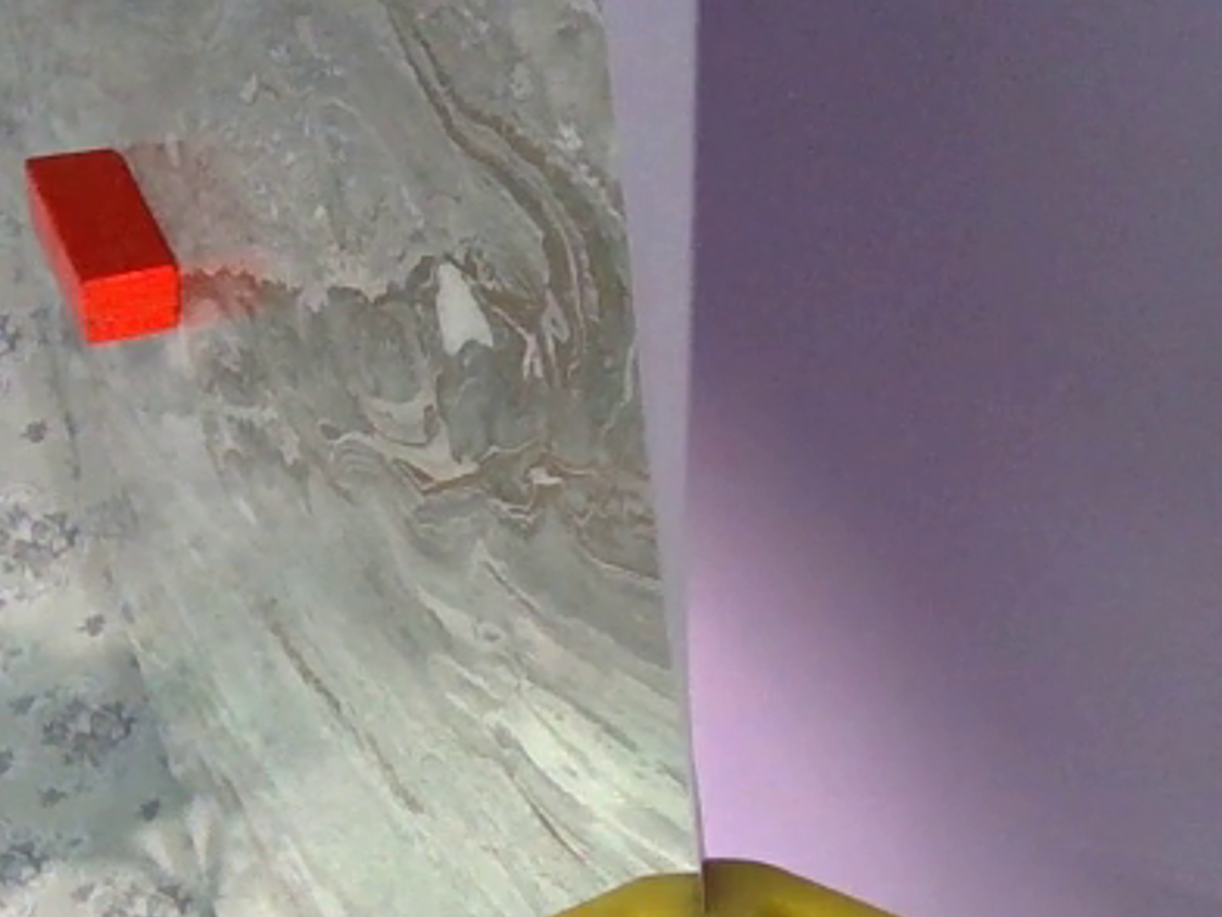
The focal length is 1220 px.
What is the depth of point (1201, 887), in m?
0.128
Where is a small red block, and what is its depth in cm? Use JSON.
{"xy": [104, 244], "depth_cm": 38.5}
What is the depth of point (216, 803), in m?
0.599
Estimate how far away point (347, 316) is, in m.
0.281
